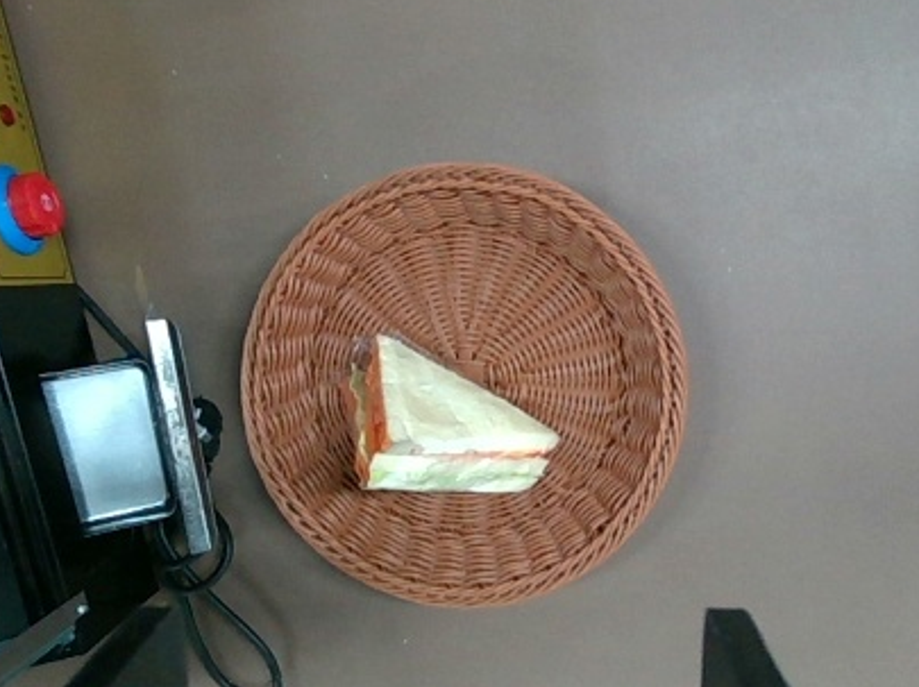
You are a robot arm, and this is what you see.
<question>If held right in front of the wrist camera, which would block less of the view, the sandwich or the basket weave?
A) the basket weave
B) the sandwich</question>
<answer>B</answer>
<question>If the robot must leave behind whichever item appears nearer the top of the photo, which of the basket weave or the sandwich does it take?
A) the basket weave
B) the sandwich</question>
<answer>B</answer>
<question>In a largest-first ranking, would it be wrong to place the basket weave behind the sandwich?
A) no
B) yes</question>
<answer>B</answer>
